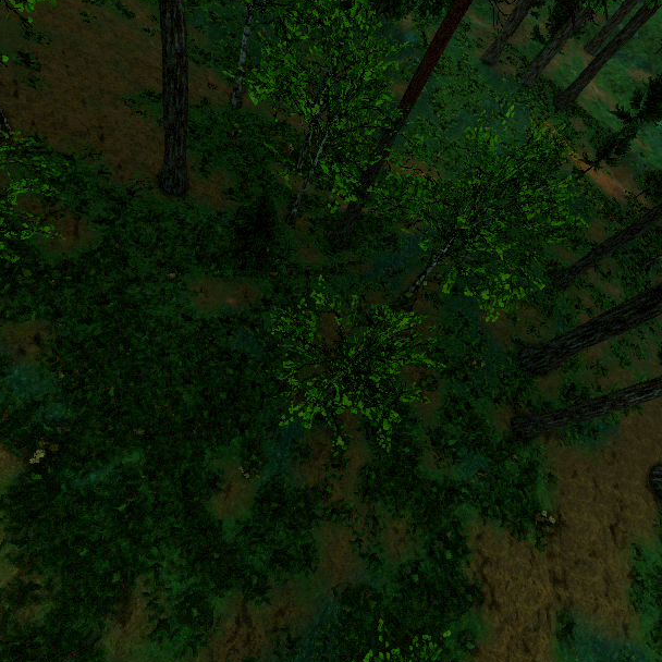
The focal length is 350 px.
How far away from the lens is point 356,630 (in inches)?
368

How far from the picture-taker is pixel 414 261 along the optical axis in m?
17.4

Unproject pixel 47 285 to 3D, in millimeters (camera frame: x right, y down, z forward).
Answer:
(-8683, -1378, 10681)

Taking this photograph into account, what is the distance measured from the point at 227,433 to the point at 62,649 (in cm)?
552

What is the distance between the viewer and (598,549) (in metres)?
12.4

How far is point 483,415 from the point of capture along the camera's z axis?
45.0 ft

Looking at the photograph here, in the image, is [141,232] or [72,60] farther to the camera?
[72,60]

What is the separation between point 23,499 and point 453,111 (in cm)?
2919

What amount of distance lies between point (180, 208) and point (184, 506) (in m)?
10.9

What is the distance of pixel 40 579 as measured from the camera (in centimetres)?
770

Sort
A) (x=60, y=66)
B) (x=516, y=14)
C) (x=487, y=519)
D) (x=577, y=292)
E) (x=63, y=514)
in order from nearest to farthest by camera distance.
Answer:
(x=63, y=514) → (x=487, y=519) → (x=60, y=66) → (x=577, y=292) → (x=516, y=14)

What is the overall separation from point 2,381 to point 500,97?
31.1 m

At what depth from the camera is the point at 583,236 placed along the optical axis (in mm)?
21439

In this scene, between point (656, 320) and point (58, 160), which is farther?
point (656, 320)

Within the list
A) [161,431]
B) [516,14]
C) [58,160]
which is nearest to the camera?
[161,431]

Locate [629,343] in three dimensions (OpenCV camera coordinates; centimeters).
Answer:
(1481, 63, 1726)

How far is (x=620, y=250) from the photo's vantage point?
68.4 ft

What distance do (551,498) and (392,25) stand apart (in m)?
30.3

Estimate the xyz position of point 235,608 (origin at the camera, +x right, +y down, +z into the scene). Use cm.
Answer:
(-241, 702, 873)

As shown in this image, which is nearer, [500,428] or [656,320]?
[500,428]

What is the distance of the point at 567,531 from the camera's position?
1270cm

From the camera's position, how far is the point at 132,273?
11978 millimetres

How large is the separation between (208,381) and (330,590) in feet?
23.1
